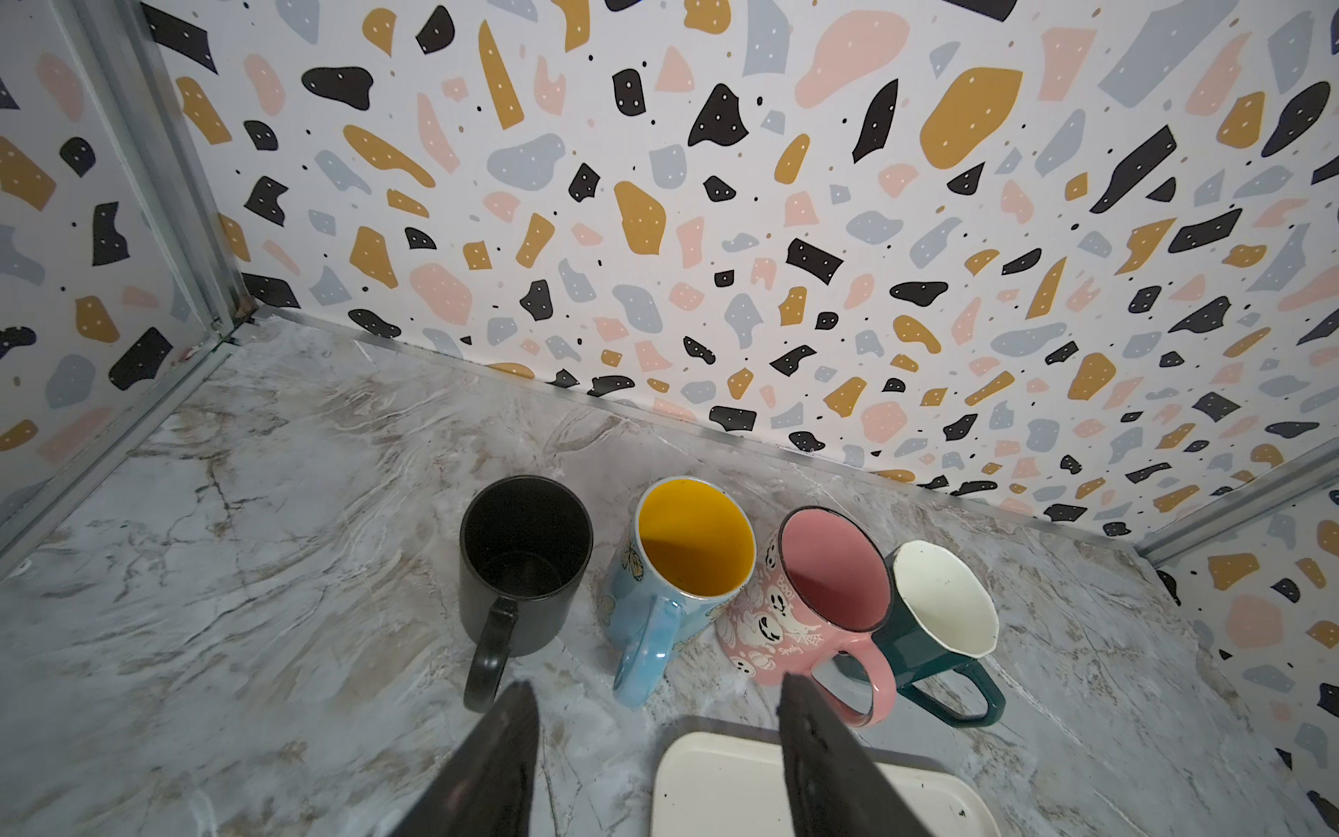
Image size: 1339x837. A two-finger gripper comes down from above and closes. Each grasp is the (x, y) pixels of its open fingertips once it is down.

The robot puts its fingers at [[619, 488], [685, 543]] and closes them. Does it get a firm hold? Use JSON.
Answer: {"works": true}

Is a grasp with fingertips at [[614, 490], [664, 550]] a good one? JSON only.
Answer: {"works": true}

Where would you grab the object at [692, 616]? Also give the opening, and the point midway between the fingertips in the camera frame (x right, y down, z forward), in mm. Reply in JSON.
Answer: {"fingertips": [[619, 522], [714, 628]], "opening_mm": 90, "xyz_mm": [3, 83, 312]}

